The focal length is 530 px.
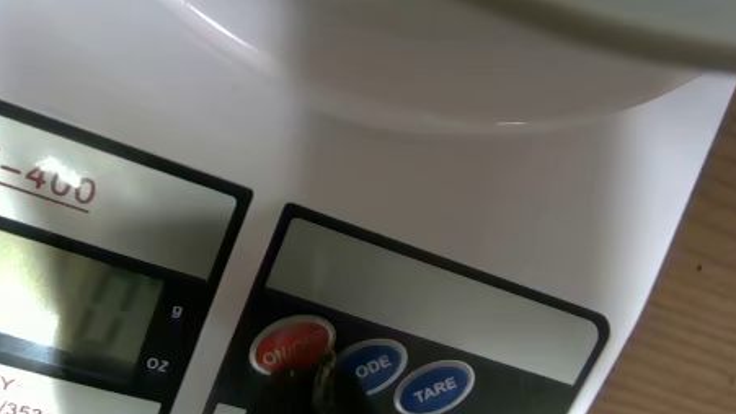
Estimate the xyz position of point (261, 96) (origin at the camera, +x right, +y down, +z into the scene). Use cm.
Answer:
(-1.7, -1.7, 8.2)

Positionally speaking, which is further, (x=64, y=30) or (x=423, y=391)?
(x=423, y=391)

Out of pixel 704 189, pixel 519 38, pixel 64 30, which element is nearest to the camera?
pixel 64 30

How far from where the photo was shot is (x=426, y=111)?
0.295 feet

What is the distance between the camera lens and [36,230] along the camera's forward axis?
7.7 cm

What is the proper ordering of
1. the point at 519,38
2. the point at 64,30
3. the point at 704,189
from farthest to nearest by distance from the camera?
the point at 704,189 → the point at 519,38 → the point at 64,30

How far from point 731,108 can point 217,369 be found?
13.1 cm

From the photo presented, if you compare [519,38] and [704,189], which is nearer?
[519,38]

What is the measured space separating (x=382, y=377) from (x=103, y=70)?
0.230ft

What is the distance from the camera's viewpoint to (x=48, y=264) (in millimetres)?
79

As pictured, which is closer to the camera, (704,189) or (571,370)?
(571,370)

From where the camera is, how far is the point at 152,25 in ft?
0.249

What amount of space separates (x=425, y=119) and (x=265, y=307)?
0.042m

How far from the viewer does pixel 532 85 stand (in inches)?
3.77

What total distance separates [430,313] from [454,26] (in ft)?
0.166

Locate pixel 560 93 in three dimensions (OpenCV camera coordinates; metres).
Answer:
(0.033, -0.020, 0.097)

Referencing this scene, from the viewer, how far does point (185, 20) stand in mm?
77

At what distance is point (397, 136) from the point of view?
0.089m

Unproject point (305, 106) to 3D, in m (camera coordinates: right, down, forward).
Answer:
(-0.010, -0.016, 0.084)

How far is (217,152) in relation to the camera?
8.2 cm

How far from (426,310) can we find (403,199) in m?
0.021

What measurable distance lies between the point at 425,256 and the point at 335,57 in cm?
3.7

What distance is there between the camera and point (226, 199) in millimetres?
84
